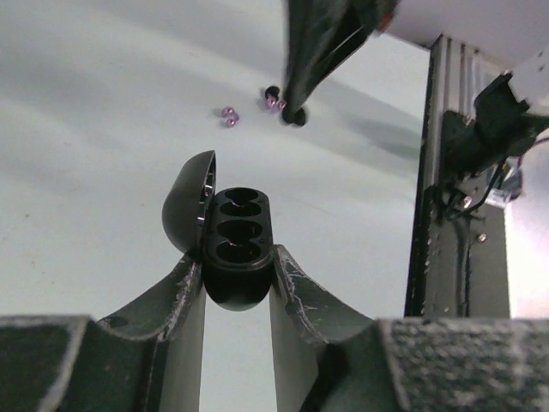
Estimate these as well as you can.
- Check which of the spot at pixel (328, 80) and the black charging case @ (238, 245) is farther from the camera.
[a] the black charging case @ (238, 245) [b] the spot at pixel (328, 80)
- [b] the spot at pixel (328, 80)
- Which one is more distant from the lens: the spot at pixel (124, 158) or the spot at pixel (456, 34)?
[a] the spot at pixel (124, 158) [b] the spot at pixel (456, 34)
- [b] the spot at pixel (456, 34)
- What's the z-distance of the spot at pixel (425, 103) from the camera?
[a] 66.3 cm [b] 36.7 cm
- [a] 66.3 cm
